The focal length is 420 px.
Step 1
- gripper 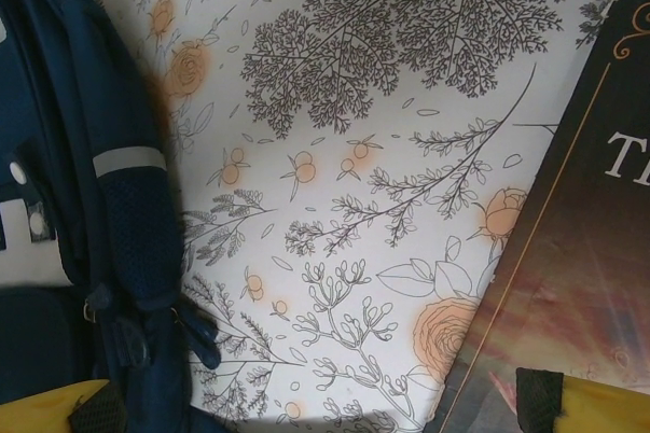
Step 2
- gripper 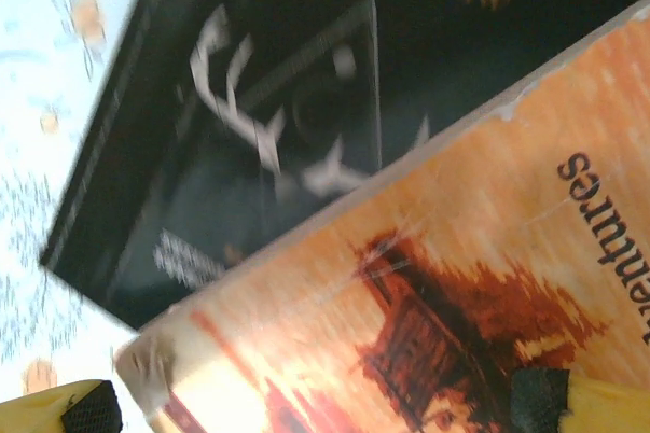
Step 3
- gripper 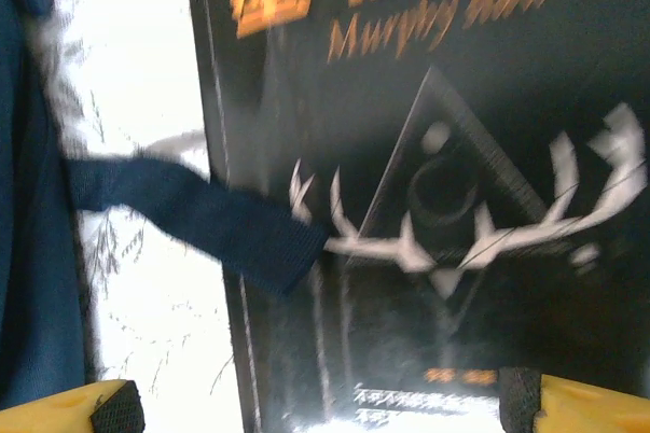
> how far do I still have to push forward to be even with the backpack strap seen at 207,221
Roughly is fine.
approximately 6 centimetres
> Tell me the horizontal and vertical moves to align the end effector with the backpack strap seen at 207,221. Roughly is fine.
left 4 centimetres and up 2 centimetres
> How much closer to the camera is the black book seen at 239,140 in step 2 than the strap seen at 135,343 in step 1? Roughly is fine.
9 centimetres
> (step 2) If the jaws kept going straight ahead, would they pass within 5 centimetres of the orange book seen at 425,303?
yes
